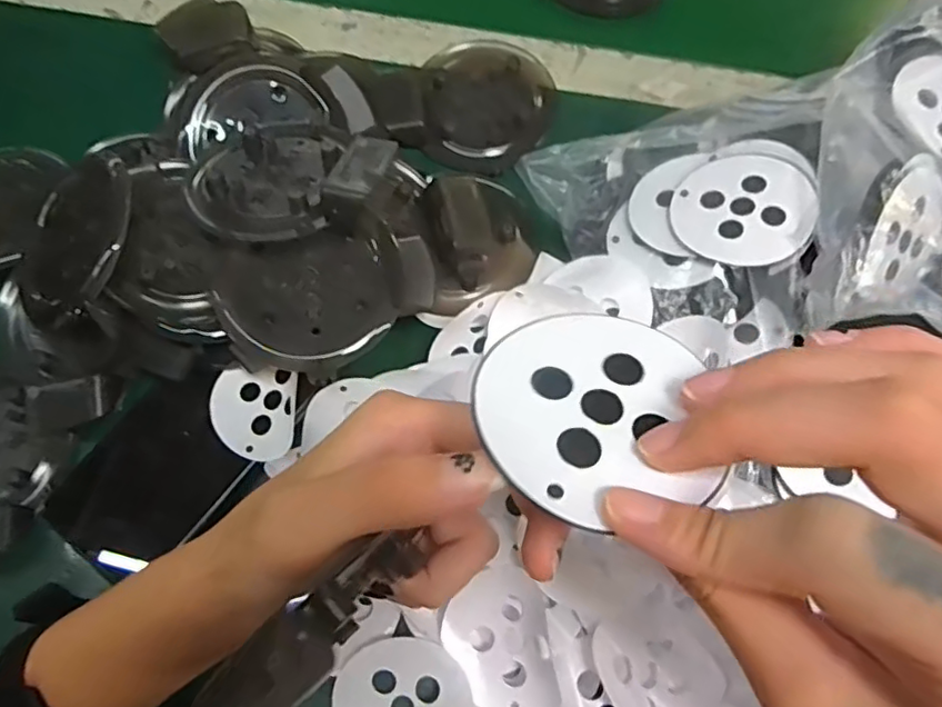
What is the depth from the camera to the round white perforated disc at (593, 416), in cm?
15.5
